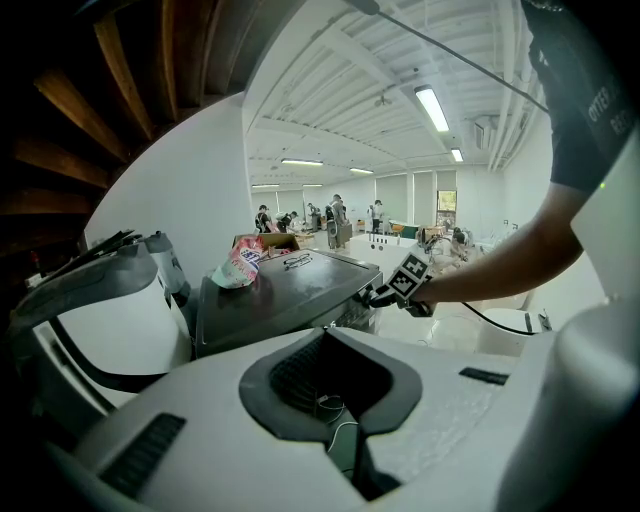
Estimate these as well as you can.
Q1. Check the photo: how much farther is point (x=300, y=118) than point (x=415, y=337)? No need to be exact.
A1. 51 centimeters

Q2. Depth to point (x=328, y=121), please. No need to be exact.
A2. 217 centimeters

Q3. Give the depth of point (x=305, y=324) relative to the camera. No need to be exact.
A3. 33 centimeters

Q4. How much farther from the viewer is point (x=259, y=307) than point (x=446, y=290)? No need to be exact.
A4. 10 centimeters

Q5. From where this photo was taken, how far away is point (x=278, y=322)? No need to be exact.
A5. 33 centimeters

